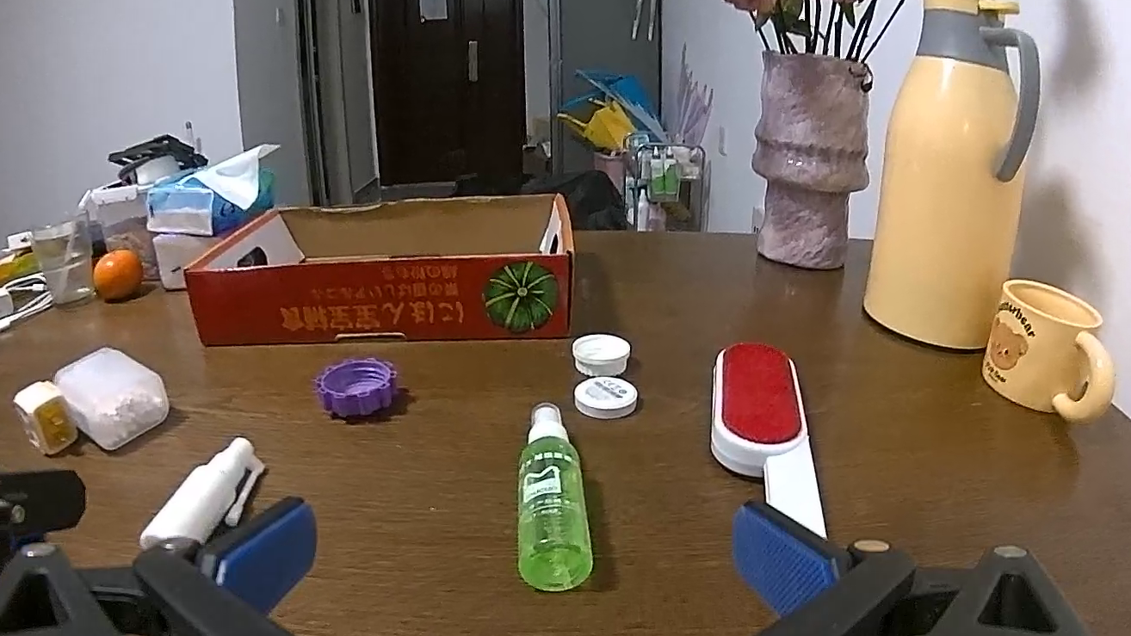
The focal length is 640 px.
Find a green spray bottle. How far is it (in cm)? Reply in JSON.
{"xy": [551, 511], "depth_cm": 27.8}
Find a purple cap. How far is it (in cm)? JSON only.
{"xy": [360, 386], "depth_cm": 41.2}
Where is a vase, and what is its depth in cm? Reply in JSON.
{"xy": [814, 99], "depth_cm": 58.2}
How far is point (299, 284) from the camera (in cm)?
49.1
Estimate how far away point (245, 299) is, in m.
0.497
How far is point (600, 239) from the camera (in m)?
0.769
